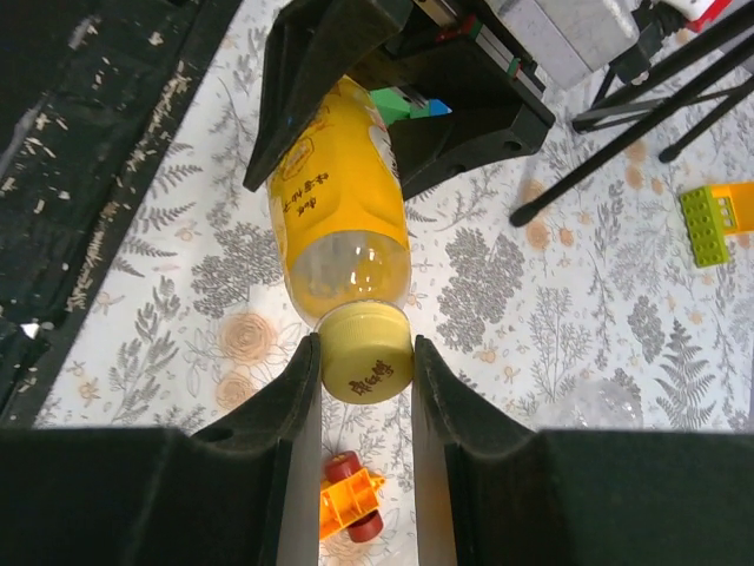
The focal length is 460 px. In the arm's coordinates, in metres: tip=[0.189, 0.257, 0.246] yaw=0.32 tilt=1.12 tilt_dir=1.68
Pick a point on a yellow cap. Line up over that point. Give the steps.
Yellow cap: pixel (365, 336)
Going straight down, the gripper lands at: (373, 347)
Gap right in the picture ≈ -0.009 m
Gap up in the picture ≈ 0.003 m
Picture right, in the arm's axes = (cos(yaw), sin(yaw)) = (cos(0.32), sin(0.32)) = (0.949, 0.315)
Picture up, in the arm's axes = (-sin(yaw), cos(yaw)) = (-0.315, 0.949)
Move = gap right × picture right + gap up × picture up = -0.009 × (0.949, 0.315) + 0.003 × (-0.315, 0.949) = (-0.009, 0.000) m
Goal = tip + move = (0.189, 0.257) + (-0.009, 0.000) = (0.180, 0.257) m
Length of the move = √((-0.009)² + 0.000²) = 0.009 m
Already lined up (within 0.02 m)? 0.009 < 0.02, so yes
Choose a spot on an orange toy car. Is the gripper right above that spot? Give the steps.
Orange toy car: pixel (349, 501)
Going straight down, the gripper lands at: (373, 347)
Gap right in the picture ≈ 0.069 m (as if seen from straight overhead; perspective puts the point's pixel left of the landing spot)
Gap up in the picture ≈ -0.098 m
Picture right, in the arm's axes = (cos(yaw), sin(yaw)) = (cos(0.32), sin(0.32)) = (0.949, 0.315)
Picture up, in the arm's axes = (-sin(yaw), cos(yaw)) = (-0.315, 0.949)
Move = gap right × picture right + gap up × picture up = 0.069 × (0.949, 0.315) + (-0.098) × (-0.315, 0.949) = (0.096, -0.071) m
Goal = tip + move = (0.189, 0.257) + (0.096, -0.071) = (0.285, 0.186) m
Length of the move = √(0.096² + (-0.071)²) = 0.119 m
Lined up (within 0.02 m)? 0.119 ≥ 0.02, so no
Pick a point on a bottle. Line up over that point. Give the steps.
Bottle: pixel (336, 199)
Going straight down, the gripper lands at: (373, 347)
Gap right in the picture ≈ -0.009 m
Gap up in the picture ≈ 0.056 m
Picture right, in the arm's axes = (cos(yaw), sin(yaw)) = (cos(0.32), sin(0.32)) = (0.949, 0.315)
Picture up, in the arm's axes = (-sin(yaw), cos(yaw)) = (-0.315, 0.949)
Move = gap right × picture right + gap up × picture up = -0.009 × (0.949, 0.315) + 0.056 × (-0.315, 0.949) = (-0.026, 0.050) m
Goal = tip + move = (0.189, 0.257) + (-0.026, 0.050) = (0.163, 0.307) m
Length of the move = √((-0.026)² + 0.050²) = 0.056 m
Already lined up (within 0.02 m)? 0.056 ≥ 0.02, so no
